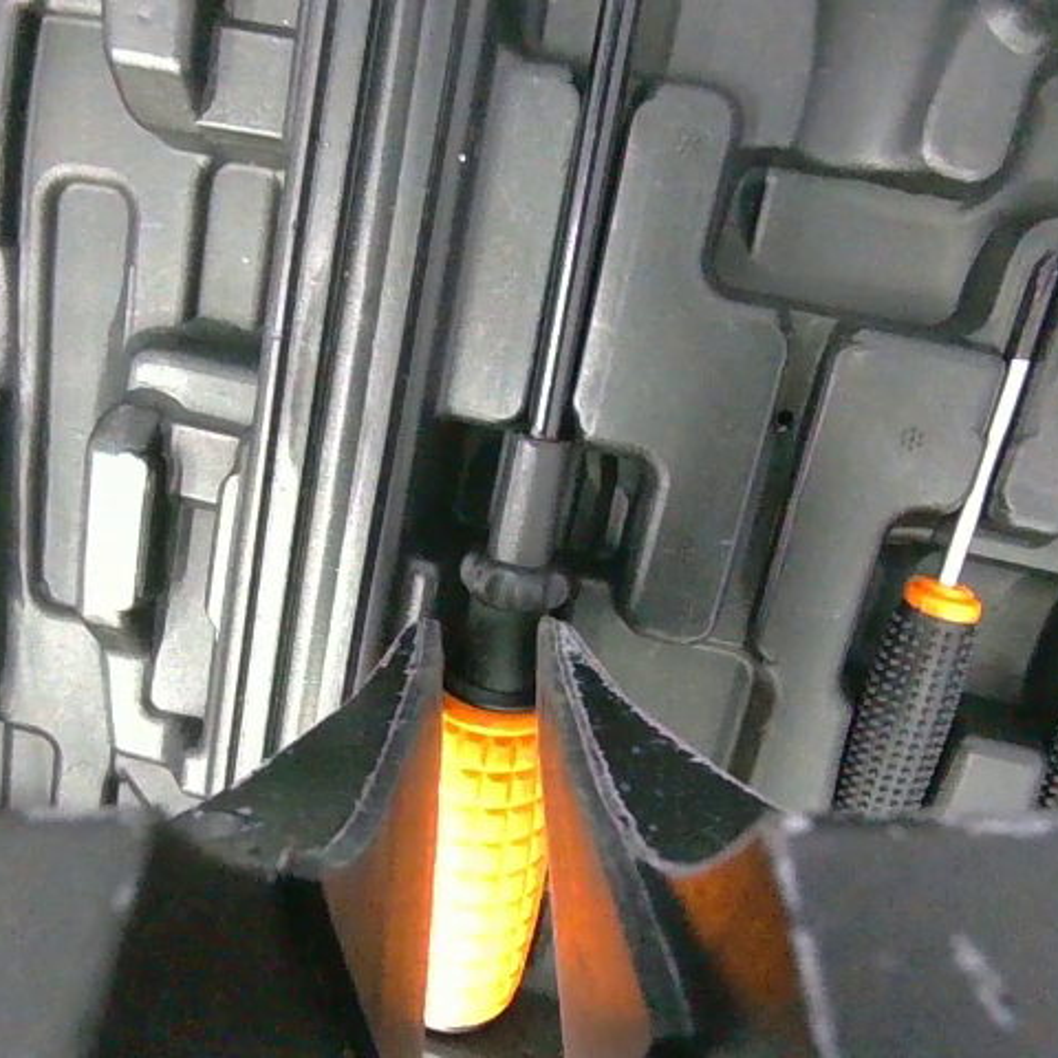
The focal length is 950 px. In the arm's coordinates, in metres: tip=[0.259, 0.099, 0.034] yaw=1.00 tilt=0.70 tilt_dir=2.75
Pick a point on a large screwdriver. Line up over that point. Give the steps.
Large screwdriver: at (488, 843)
Where the gripper would land: (492, 641)
Error right in the image ≈ 0.001 m
Error up in the image ≈ -0.031 m
Image right, in the arm's axes = (cos(yaw), sin(yaw)) = (cos(1.00), sin(1.00)) = (0.540, 0.841)
Image up, in the arm's axes = (-sin(yaw), cos(yaw)) = (-0.841, 0.540)
Move = error right * image right + error up * image up = 0.001 * (0.540, 0.841) + (-0.031) * (-0.841, 0.540) = (0.027, -0.016) m
Target = tip + move = (0.259, 0.099) + (0.027, -0.016) = (0.286, 0.083) m
Length of the move = sqrt(0.027^2 + (-0.016)^2) = 0.031 m
Already lined up (within 0.02 m)? 0.031 >= 0.02, so no
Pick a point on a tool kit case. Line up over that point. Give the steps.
Tool kit case: at (60, 281)
Where the gripper would land: (492, 641)
Error right in the image ≈ -0.079 m
Error up in the image ≈ 0.056 m
Image right, in the arm's axes = (cos(yaw), sin(yaw)) = (cos(1.00), sin(1.00)) = (0.540, 0.841)
Image up, in the arm's axes = (-sin(yaw), cos(yaw)) = (-0.841, 0.540)
Move = error right * image right + error up * image up = -0.079 * (0.540, 0.841) + 0.056 * (-0.841, 0.540) = (-0.090, -0.036) m
Target = tip + move = (0.259, 0.099) + (-0.090, -0.036) = (0.169, 0.063) m
Length of the move = sqrt((-0.090)^2 + (-0.036)^2) = 0.097 m
Already lined up (within 0.02 m)? 0.097 >= 0.02, so no
